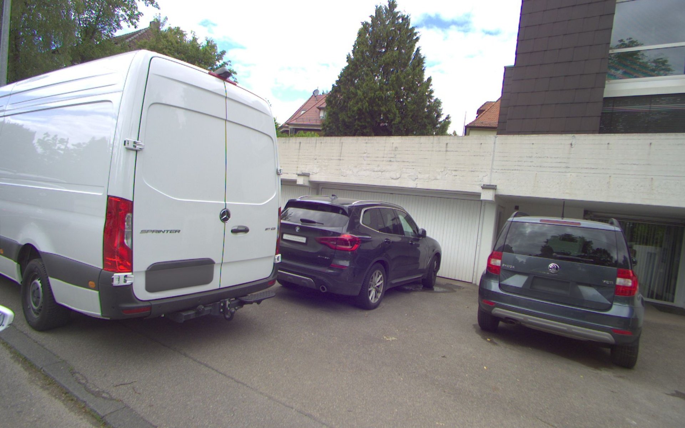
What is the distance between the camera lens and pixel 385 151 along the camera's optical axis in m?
9.51

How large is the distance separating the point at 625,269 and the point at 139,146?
4.89 meters

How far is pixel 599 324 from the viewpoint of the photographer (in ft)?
12.5

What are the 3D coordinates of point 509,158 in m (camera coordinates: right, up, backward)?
(3.74, 1.43, -7.96)

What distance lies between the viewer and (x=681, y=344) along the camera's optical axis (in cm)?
540

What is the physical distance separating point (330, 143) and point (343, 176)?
3.40ft

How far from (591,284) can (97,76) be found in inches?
210

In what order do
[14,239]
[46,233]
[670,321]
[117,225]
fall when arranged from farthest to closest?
[670,321], [14,239], [46,233], [117,225]

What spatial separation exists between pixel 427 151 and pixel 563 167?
9.87 feet

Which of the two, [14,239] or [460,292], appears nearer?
[14,239]

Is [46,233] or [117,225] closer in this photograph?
[117,225]

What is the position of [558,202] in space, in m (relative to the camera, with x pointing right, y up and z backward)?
(4.94, 0.47, -8.13)

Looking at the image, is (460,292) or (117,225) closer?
(117,225)

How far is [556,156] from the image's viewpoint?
750 centimetres

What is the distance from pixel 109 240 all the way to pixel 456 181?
24.4 ft

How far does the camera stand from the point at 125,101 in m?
2.80

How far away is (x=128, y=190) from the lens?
2749 millimetres

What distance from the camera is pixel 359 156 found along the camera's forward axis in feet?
32.6

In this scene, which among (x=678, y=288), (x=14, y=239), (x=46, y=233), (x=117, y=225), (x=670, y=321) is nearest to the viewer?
(x=117, y=225)

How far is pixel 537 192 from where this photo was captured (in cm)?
767

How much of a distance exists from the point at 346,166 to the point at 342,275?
582 centimetres

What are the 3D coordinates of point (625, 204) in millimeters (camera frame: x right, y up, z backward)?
(5510, 358, -6892)

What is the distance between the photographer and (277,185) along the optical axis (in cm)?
415
